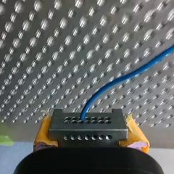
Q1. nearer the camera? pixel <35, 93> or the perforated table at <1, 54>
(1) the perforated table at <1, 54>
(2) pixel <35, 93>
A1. 1

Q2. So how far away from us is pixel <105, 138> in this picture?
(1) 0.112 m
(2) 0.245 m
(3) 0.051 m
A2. 1

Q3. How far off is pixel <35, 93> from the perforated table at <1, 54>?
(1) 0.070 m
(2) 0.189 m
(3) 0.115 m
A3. 1

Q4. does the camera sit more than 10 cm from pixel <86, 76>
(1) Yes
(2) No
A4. 1

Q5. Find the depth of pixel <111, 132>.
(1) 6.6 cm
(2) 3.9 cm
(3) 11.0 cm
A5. 3

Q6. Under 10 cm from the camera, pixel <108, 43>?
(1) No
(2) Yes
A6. 1

